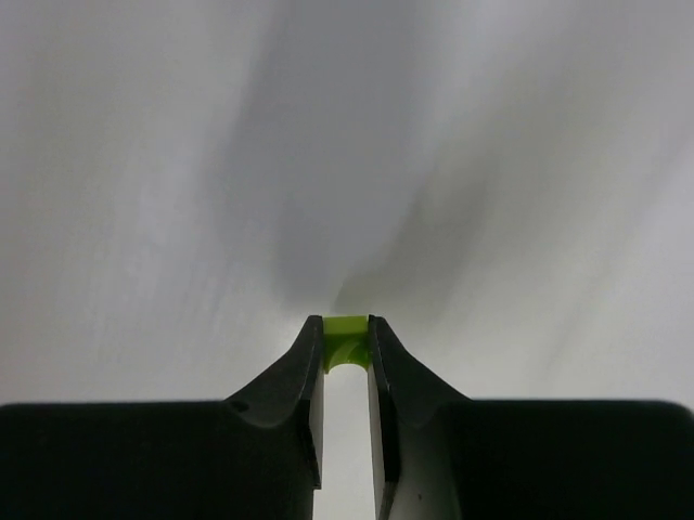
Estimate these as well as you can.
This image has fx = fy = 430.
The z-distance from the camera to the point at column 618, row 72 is 146 mm.
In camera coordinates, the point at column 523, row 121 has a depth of 151 mm.
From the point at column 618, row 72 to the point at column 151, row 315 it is 196 mm.
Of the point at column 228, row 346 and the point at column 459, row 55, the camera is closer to the point at column 459, row 55.
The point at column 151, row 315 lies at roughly 171 mm from the camera.
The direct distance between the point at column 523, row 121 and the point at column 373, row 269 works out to 76 mm.
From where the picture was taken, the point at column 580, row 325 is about 176 mm away.
